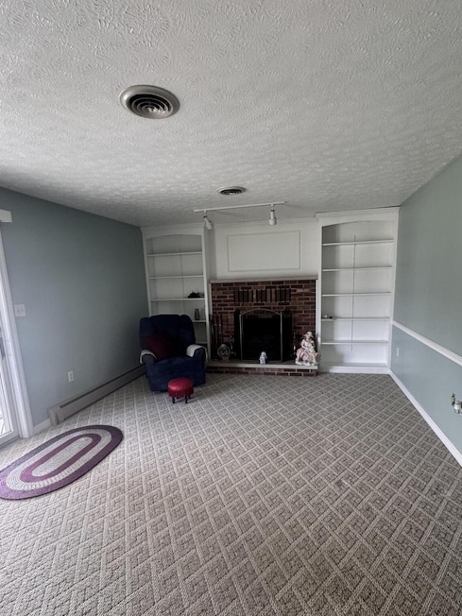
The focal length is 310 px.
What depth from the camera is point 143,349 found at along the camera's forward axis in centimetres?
441

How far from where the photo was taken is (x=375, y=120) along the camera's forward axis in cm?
188

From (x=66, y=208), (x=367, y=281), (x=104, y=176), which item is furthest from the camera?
(x=367, y=281)

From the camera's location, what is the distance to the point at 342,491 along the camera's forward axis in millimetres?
1949

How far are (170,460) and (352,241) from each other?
3.89 m

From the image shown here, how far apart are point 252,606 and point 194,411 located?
2.20 metres

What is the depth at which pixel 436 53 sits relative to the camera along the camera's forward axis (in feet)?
4.41

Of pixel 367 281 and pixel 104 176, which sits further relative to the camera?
pixel 367 281

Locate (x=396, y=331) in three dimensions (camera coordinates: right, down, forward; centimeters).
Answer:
(224, 35, 415)

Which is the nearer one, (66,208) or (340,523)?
(340,523)

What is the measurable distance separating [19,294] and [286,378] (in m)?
3.37

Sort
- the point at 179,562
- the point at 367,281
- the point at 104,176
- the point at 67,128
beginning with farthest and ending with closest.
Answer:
the point at 367,281, the point at 104,176, the point at 67,128, the point at 179,562

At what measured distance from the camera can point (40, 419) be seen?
3.08 metres

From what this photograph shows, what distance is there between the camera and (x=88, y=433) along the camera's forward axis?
2.95 meters

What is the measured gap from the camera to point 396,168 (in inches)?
108

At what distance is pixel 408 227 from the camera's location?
375cm

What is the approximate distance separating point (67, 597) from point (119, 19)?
235cm

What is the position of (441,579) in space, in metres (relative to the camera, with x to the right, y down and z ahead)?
(1.01, 1.30, 1.32)

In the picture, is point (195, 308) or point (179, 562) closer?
point (179, 562)

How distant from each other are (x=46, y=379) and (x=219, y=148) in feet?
9.13

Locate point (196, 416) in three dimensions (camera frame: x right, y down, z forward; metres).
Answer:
(-0.37, 1.20, 3.26)

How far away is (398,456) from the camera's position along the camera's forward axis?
2.31 m

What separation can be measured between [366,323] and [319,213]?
1763 millimetres
